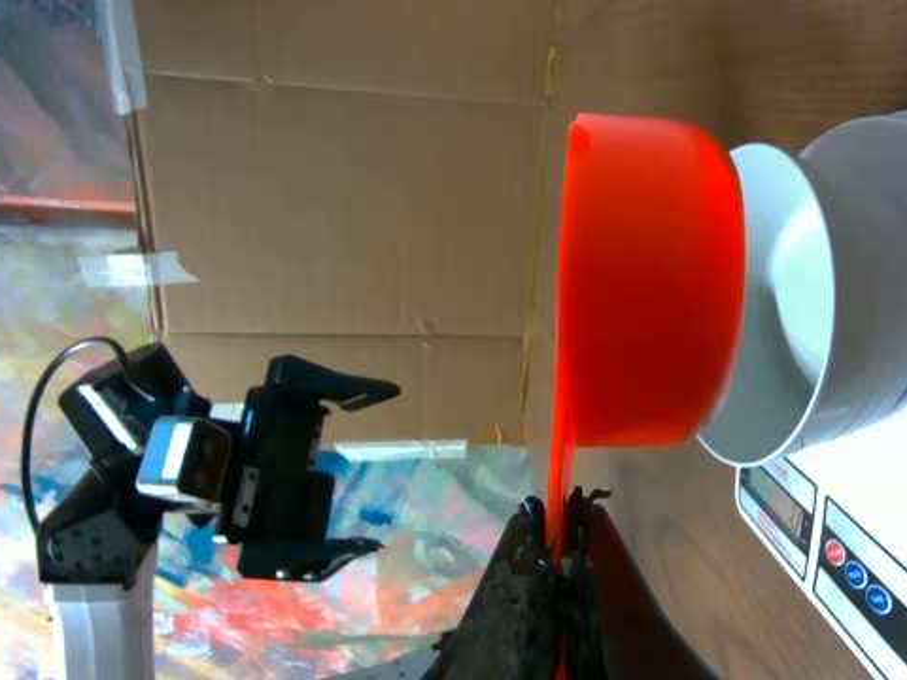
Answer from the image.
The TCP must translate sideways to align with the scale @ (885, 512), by 134 millimetres to the right.
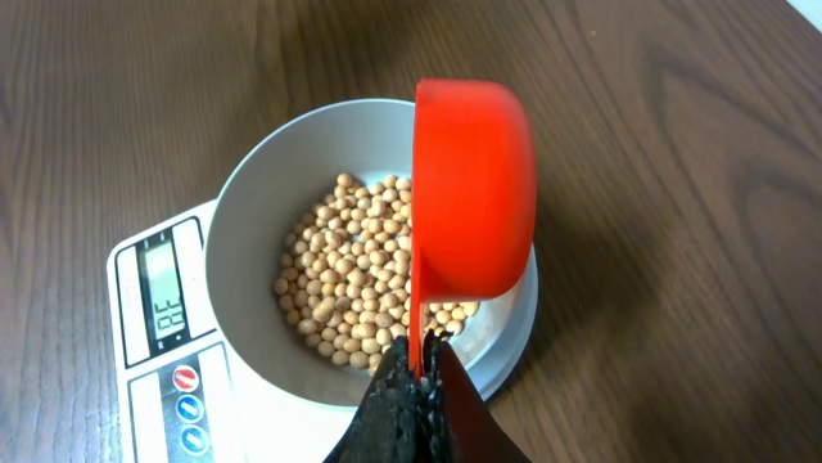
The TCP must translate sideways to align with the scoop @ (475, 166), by 16 millimetres to the right.
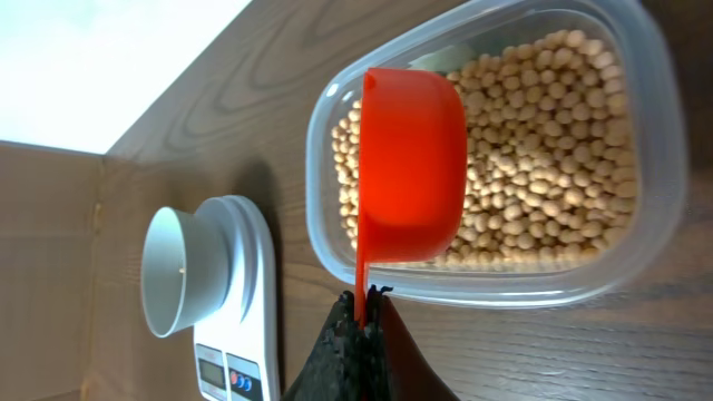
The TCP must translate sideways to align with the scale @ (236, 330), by 116 millimetres to the left.
